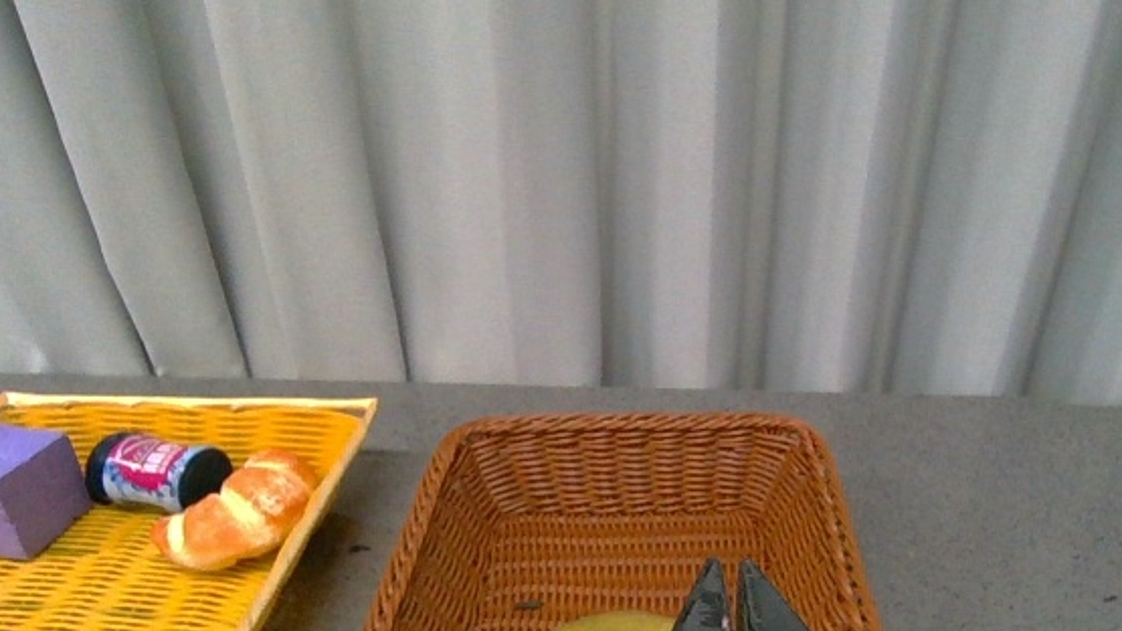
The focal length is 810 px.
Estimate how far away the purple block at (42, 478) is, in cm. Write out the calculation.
Physical size ~ 7.7 cm
Opposite edges: (42, 429), (42, 551)
Apparent size = 551 - 429 = 122 px
Depth = focal length * physical size / apparent size = 810 * 7.7 / 122 = 51.1 cm
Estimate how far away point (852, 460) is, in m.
0.613
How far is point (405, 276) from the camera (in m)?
0.673
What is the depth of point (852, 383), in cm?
70.4
